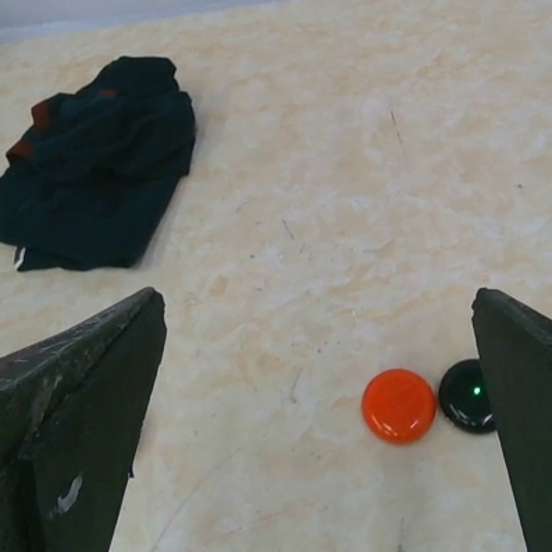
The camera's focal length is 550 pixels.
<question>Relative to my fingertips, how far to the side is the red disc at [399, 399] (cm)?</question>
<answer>Right by 4.5 centimeters.</answer>
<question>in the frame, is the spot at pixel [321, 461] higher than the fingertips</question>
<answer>No.</answer>
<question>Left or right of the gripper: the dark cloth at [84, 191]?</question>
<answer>Left.</answer>
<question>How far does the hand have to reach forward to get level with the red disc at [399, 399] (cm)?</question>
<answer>About 6.0 centimeters.</answer>
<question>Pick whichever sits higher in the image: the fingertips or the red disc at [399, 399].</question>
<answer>The fingertips.</answer>
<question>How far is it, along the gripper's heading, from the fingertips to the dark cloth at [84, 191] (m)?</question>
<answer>About 0.261 meters.</answer>
